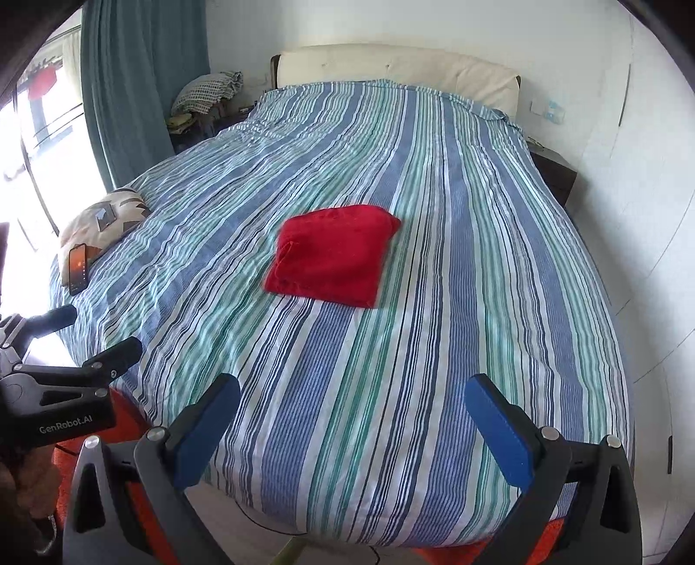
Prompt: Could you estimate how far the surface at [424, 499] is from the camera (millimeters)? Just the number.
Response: 239

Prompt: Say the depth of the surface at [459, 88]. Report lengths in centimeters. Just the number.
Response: 108.7

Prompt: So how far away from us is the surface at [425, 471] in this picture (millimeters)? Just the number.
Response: 260

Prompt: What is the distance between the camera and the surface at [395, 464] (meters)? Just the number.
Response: 0.267

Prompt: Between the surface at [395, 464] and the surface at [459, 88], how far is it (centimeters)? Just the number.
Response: 172.3

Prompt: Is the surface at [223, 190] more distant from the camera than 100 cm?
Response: no

